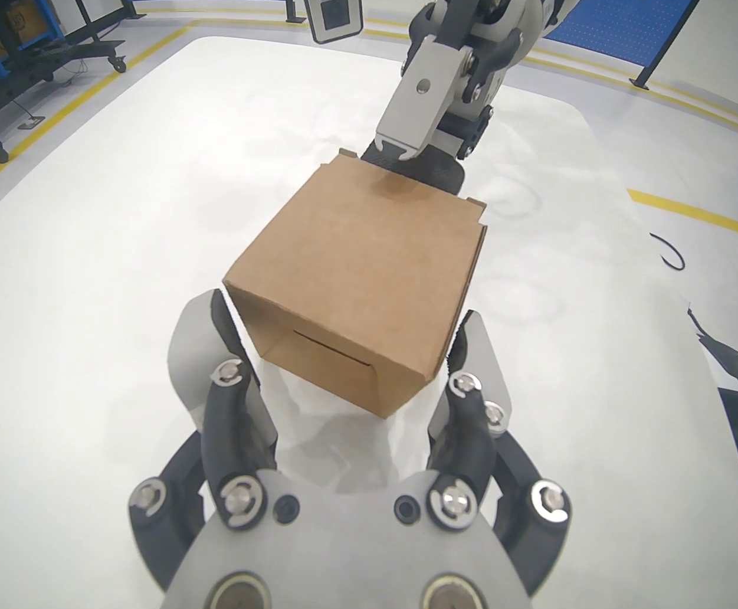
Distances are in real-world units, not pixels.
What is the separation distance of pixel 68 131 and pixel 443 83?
6.831 feet

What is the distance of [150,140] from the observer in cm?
25.4

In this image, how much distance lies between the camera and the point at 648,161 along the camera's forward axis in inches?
63.72

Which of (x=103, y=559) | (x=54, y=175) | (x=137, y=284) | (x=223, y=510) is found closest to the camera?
(x=223, y=510)

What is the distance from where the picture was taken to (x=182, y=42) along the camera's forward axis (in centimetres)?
188.5

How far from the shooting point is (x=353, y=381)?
120 millimetres

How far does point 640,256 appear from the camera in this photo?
10.16 inches

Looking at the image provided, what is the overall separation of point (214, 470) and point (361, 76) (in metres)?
0.460

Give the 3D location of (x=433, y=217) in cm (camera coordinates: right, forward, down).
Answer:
(2.8, 12.6, -3.8)

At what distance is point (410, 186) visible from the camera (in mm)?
135

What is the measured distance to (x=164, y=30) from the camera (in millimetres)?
2030

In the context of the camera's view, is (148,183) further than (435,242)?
Yes

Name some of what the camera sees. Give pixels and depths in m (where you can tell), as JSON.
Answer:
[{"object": "carton", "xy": [360, 267], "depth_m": 0.106}, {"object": "thin black cable", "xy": [683, 263]}]

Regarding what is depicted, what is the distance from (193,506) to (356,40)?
3.034m

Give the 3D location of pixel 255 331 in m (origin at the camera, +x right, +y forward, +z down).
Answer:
(-0.052, 0.125, 0.012)

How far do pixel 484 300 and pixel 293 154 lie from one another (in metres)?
0.217

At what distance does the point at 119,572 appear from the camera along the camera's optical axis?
3.86 inches

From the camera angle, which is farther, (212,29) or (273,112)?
(212,29)
